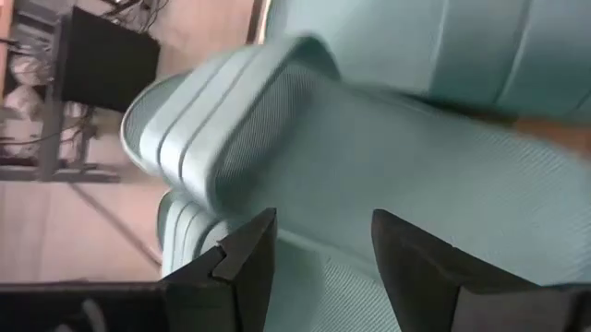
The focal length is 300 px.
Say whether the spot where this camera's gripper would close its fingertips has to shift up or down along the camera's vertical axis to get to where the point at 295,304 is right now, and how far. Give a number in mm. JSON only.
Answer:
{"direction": "down", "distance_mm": 58}

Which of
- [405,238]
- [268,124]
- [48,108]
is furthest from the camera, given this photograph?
[48,108]

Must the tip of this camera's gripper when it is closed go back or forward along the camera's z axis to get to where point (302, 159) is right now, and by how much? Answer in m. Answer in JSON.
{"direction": "forward", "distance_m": 0.047}

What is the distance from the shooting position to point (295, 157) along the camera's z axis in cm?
15.5

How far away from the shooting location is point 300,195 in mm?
158

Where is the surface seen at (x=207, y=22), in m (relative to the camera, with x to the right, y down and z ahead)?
(-0.595, -0.962, 1.945)

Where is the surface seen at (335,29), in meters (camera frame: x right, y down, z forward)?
(0.022, -0.082, 0.173)

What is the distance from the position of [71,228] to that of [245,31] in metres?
2.80

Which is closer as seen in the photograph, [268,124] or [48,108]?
[268,124]

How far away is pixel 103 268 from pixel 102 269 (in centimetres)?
4.1

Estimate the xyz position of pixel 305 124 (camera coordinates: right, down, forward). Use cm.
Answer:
(0.4, -2.3, 15.4)

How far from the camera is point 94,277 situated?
2628 millimetres

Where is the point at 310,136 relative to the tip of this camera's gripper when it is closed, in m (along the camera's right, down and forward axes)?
(-0.004, -0.036, 0.046)

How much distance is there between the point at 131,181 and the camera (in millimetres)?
2365

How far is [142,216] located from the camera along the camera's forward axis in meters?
2.21

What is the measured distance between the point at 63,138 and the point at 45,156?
30.1 centimetres

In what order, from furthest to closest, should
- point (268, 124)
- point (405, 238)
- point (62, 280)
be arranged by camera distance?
point (62, 280), point (268, 124), point (405, 238)

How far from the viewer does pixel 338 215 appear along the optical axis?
0.515 feet

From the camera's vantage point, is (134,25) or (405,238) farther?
(134,25)

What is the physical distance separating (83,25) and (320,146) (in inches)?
94.60

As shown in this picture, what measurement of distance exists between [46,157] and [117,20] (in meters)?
1.21

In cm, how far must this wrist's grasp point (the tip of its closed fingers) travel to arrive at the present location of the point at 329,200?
4.8

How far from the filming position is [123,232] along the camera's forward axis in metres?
2.39

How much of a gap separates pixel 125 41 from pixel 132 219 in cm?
131.7

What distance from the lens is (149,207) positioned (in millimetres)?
2166

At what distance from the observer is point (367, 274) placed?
0.15 metres

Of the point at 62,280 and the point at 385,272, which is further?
the point at 62,280
